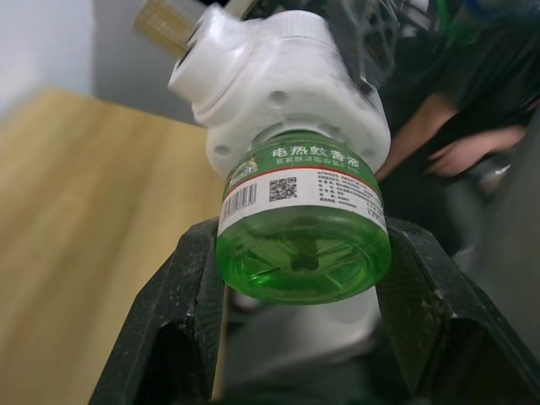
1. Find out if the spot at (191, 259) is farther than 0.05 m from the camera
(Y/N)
Y.
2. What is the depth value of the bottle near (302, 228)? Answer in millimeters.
65 mm from the camera.
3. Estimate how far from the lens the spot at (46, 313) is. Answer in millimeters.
Its depth is about 258 mm.
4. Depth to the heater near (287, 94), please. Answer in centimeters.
Roughly 8.8 cm from the viewpoint.
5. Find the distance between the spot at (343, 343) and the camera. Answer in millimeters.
I'd say 384 mm.
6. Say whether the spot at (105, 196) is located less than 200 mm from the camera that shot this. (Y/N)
N.
